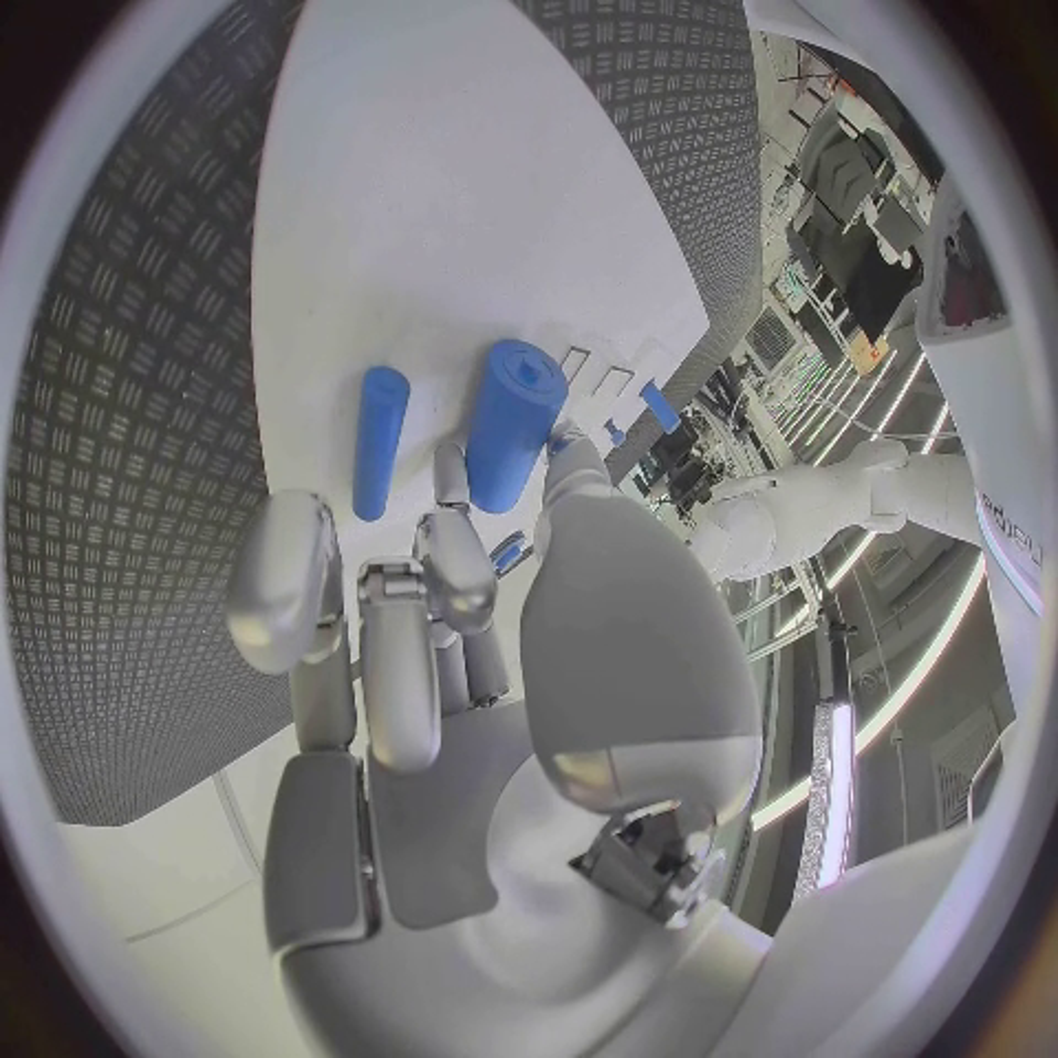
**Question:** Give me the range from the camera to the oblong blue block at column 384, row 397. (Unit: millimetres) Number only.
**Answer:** 76

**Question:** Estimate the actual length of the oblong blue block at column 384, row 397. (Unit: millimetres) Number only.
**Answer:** 49

